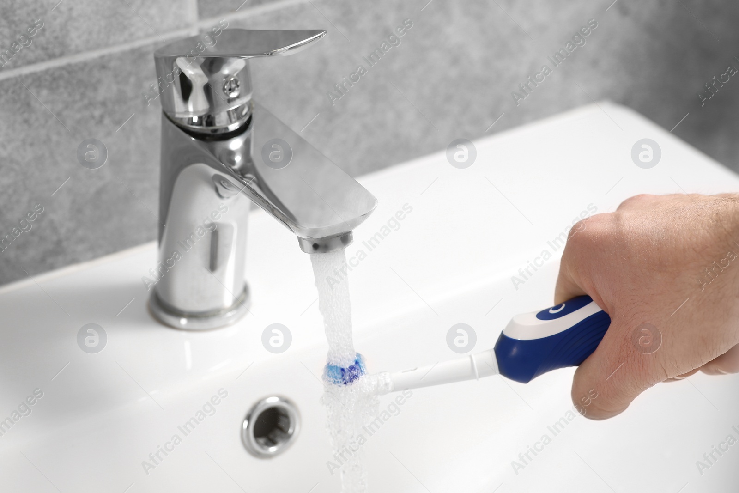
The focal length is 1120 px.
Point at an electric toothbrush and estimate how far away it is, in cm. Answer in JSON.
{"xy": [523, 347], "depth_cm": 54.8}
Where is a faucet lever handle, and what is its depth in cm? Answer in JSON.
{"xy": [218, 75], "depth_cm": 51.4}
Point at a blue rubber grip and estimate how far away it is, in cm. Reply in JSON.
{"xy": [551, 347], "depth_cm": 54.8}
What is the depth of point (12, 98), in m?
0.585
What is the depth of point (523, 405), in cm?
66.6
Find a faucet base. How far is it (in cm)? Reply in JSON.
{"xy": [199, 317], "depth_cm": 61.2}
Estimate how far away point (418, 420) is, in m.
0.631
